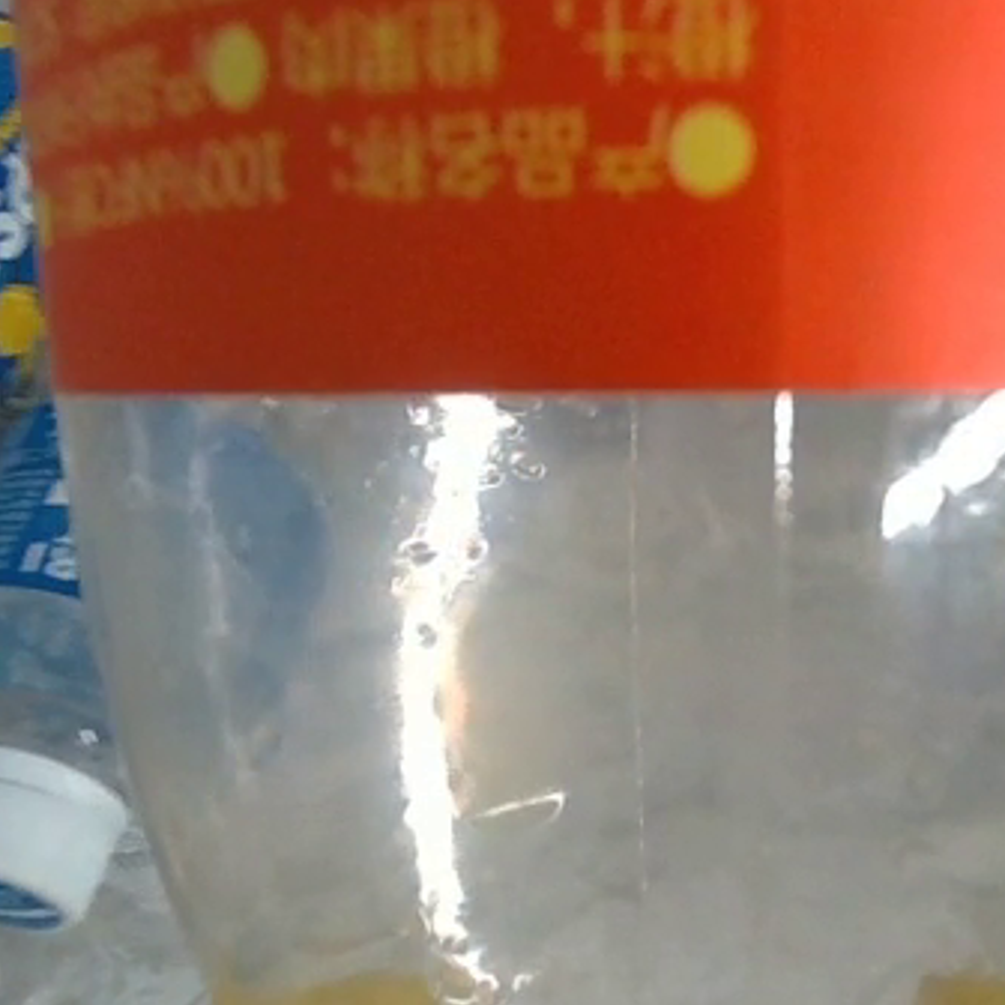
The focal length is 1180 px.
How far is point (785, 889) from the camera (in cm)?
5.2
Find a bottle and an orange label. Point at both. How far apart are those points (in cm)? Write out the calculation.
Bottle: pixel (22, 821), depth ≈ 18.7 cm
Orange label: pixel (366, 139), depth ≈ 4.6 cm
Offset across the image ≈ 10.5 cm
Depth offset = 18.7 - 4.6 = 14.1 cm
Total distance = √(offset across the image² + depth offset²) = √(10.5² + 14.1²) = 17.6 cm
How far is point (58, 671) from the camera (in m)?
0.200
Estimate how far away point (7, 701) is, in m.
0.203
